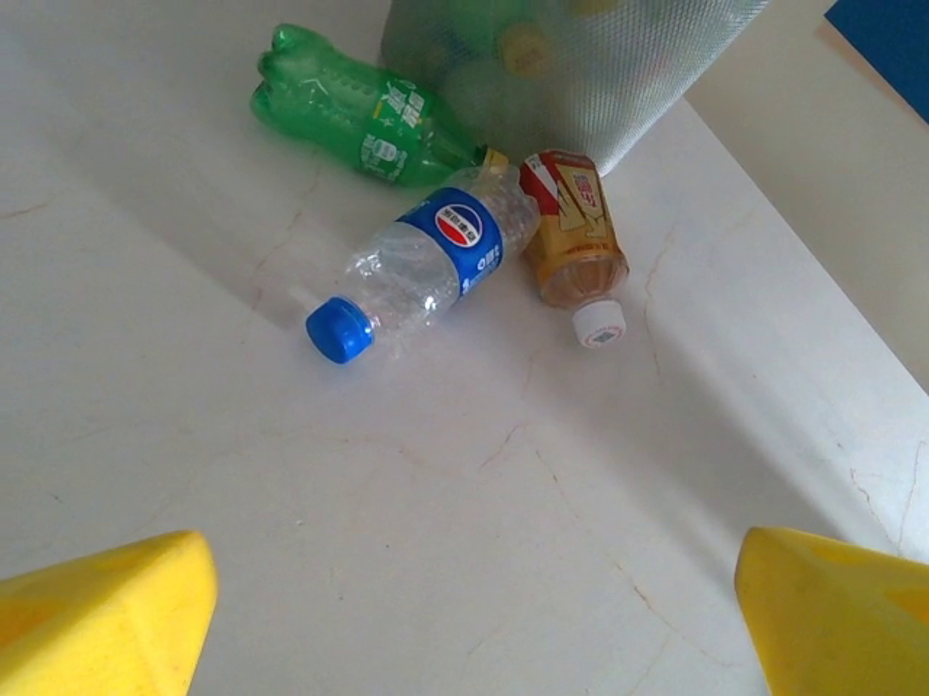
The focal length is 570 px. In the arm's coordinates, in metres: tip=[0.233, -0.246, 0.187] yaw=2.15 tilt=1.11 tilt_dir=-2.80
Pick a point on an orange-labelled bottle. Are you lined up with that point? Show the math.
Orange-labelled bottle: at (574, 239)
Going straight down, the gripper lands at: (289, 665)
Error right in the image ≈ 0.123 m
Error up in the image ≈ 0.229 m
Image right, in the arm's axes = (cos(yaw), sin(yaw)) = (cos(2.15), sin(2.15)) = (-0.547, 0.837)
Image up, in the arm's axes = (-sin(yaw), cos(yaw)) = (-0.837, -0.547)
Move = error right · image right + error up · image up = 0.123 · (-0.547, 0.837) + 0.229 · (-0.837, -0.547) = (-0.259, -0.022) m
Goal = tip + move = (0.233, -0.246) + (-0.259, -0.022) = (-0.026, -0.268) m
Length of the move = √((-0.259)² + (-0.022)²) = 0.260 m
Lined up (within 0.02 m)? 0.260 ≥ 0.02, so no
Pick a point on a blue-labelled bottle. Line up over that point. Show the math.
Blue-labelled bottle: at (421, 267)
Going straight down, the gripper lands at: (289, 665)
Error right in the image ≈ 0.028 m
Error up in the image ≈ 0.174 m
Image right, in the arm's axes = (cos(yaw), sin(yaw)) = (cos(2.15), sin(2.15)) = (-0.547, 0.837)
Image up, in the arm's axes = (-sin(yaw), cos(yaw)) = (-0.837, -0.547)
Move = error right · image right + error up · image up = 0.028 · (-0.547, 0.837) + 0.174 · (-0.837, -0.547) = (-0.161, -0.072) m
Goal = tip + move = (0.233, -0.246) + (-0.161, -0.072) = (0.072, -0.318) m
Length of the move = √((-0.161)² + (-0.072)²) = 0.176 m
Lined up already (within 0.02 m)? 0.176 ≥ 0.02, so no
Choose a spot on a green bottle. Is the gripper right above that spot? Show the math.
Green bottle: at (363, 108)
Going straight down, the gripper lands at: (289, 665)
Error right in the image ≈ -0.015 m (as if seen from straight overhead; perspective puts the point's pixel right of the landing spot)
Error up in the image ≈ 0.280 m
Image right, in the arm's axes = (cos(yaw), sin(yaw)) = (cos(2.15), sin(2.15)) = (-0.547, 0.837)
Image up, in the arm's axes = (-sin(yaw), cos(yaw)) = (-0.837, -0.547)
Move = error right · image right + error up · image up = -0.015 · (-0.547, 0.837) + 0.280 · (-0.837, -0.547) = (-0.226, -0.166) m
Goal = tip + move = (0.233, -0.246) + (-0.226, -0.166) = (0.007, -0.412) m
Length of the move = √((-0.226)² + (-0.166)²) = 0.280 m
Lined up (within 0.02 m)? 0.280 ≥ 0.02, so no
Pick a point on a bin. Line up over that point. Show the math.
Bin: at (581, 74)
Going straight down, the gripper lands at: (289, 665)
Error right in the image ≈ 0.103 m
Error up in the image ≈ 0.310 m
Image right, in the arm's axes = (cos(yaw), sin(yaw)) = (cos(2.15), sin(2.15)) = (-0.547, 0.837)
Image up, in the arm's axes = (-sin(yaw), cos(yaw)) = (-0.837, -0.547)
Move = error right · image right + error up · image up = 0.103 · (-0.547, 0.837) + 0.310 · (-0.837, -0.547) = (-0.316, -0.083) m
Goal = tip + move = (0.233, -0.246) + (-0.316, -0.083) = (-0.083, -0.329) m
Length of the move = √((-0.316)² + (-0.083)²) = 0.327 m
Lined up already (within 0.02 m)? 0.327 ≥ 0.02, so no
